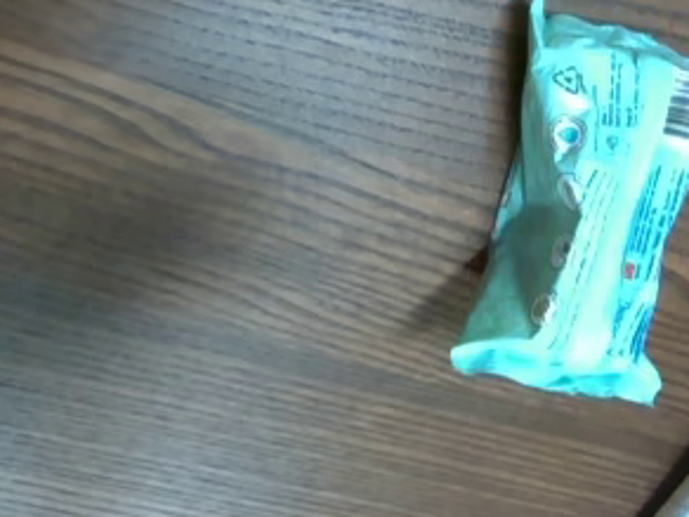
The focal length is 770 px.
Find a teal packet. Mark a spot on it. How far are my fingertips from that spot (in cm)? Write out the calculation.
Where the fingertips would meet: pixel (314, 481), depth ≈ 9.5 cm
Teal packet: pixel (626, 100), depth ≈ 24.1 cm
Forward = object depth - fingertip depth = 24.1 - 9.5 = 14.6 cm
Right of the fingertips ≈ 9.7 cm
Down from the fingertips ≈ -6.8 cm
Total distance = sqrt(forward^2 + right^2 + down^2) = sqrt(14.6^2 + 9.7^2 + (-6.8)^2) = 18.8 cm
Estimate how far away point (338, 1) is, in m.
0.24
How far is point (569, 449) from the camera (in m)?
0.30
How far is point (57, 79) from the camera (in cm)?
22.8
